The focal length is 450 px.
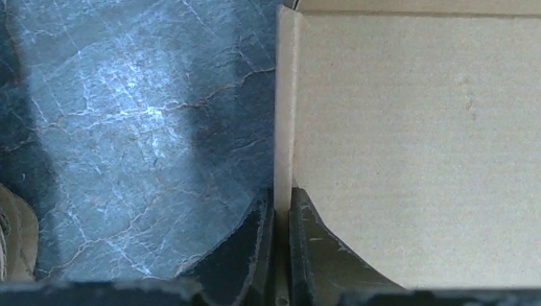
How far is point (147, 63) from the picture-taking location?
138mm

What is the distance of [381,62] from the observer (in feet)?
0.47

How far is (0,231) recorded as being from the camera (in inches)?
4.71

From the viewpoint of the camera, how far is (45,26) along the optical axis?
0.13 metres

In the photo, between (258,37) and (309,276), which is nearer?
(309,276)

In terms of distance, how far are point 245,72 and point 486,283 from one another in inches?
4.64

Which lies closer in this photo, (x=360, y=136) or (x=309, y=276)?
(x=309, y=276)

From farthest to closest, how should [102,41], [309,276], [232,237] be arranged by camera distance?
[102,41], [232,237], [309,276]

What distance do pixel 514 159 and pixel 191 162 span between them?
11.1 centimetres

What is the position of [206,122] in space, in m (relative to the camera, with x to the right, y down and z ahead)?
(-0.020, -0.010, 0.145)

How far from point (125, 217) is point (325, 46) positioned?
3.36 inches

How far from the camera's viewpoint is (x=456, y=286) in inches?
6.52

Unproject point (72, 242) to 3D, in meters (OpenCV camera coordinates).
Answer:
(-0.065, 0.030, 0.152)

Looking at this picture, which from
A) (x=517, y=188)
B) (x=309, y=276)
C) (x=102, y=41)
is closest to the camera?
(x=309, y=276)

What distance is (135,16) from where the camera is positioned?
5.30 inches

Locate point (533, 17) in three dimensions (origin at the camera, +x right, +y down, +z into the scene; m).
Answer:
(0.086, -0.044, 0.142)

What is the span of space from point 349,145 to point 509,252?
0.246 ft

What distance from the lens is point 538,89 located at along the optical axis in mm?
148

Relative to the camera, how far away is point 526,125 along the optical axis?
0.496ft

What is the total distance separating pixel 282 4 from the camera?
13.5 centimetres

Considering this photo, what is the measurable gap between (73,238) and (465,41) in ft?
0.47

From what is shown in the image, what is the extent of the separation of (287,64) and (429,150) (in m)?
0.06
